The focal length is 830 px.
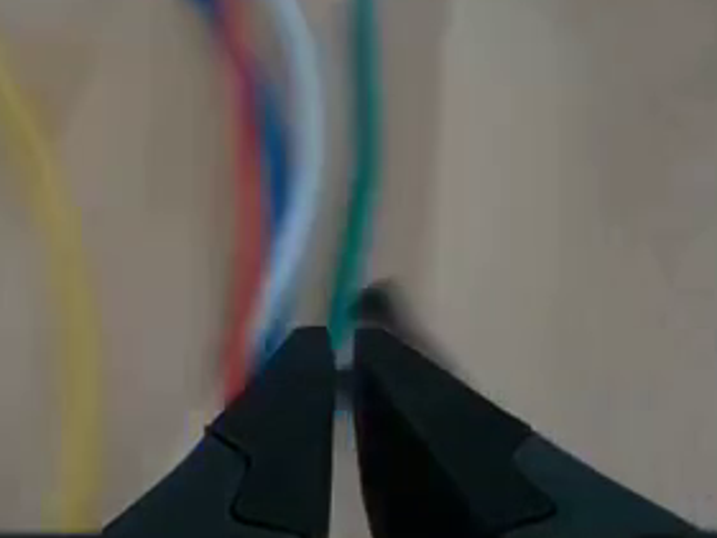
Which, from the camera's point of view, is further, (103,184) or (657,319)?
(657,319)

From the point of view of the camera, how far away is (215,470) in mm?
68

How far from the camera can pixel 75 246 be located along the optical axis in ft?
0.530

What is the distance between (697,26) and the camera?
0.277 meters

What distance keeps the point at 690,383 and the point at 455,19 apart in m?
0.117

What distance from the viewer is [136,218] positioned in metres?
0.169

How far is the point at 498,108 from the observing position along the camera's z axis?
0.225m

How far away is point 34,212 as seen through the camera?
0.162 m

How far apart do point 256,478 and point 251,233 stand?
114 millimetres

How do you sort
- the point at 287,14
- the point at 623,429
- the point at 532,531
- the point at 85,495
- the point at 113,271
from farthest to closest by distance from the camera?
the point at 287,14
the point at 623,429
the point at 113,271
the point at 85,495
the point at 532,531

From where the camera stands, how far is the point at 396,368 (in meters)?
0.094

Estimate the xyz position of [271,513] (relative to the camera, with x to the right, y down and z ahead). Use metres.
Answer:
(-0.007, 0.018, 0.061)

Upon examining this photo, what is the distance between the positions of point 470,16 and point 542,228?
2.91 inches

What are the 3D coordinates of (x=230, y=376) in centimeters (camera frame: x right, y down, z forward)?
(-2.5, 2.1, 15.9)

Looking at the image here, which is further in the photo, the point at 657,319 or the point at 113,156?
the point at 657,319

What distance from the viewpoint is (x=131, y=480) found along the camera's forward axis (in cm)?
14.3

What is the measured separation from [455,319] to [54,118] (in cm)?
9.9

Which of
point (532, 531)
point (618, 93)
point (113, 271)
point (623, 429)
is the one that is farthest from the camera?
point (618, 93)

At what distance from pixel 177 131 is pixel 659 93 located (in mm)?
147

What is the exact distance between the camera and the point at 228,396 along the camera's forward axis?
0.514 ft

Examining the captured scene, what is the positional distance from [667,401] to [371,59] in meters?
0.109

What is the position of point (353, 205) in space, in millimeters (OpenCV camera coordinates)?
(-2, -15, 191)

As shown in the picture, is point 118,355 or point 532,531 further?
point 118,355
